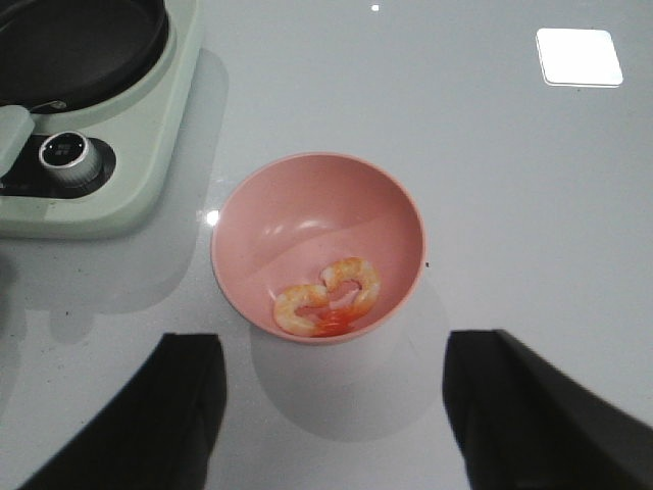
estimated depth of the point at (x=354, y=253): 360 mm.
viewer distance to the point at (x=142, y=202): 341 mm.
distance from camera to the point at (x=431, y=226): 385 mm.
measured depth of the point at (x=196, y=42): 424 mm.
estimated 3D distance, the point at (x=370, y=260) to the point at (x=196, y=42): 238 mm.
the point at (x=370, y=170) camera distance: 342 mm.
